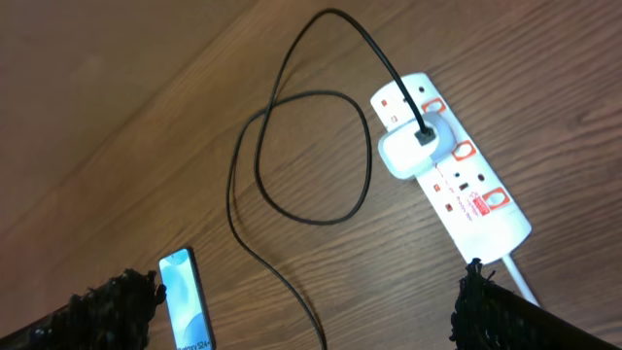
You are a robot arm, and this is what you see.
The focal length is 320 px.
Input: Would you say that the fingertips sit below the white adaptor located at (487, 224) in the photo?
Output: Yes.
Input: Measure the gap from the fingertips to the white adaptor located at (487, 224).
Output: 0.259 m.
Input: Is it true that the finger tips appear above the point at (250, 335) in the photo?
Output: Yes.
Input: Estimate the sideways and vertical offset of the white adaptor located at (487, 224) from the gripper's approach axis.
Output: Right: 0.166 m, down: 0.093 m.
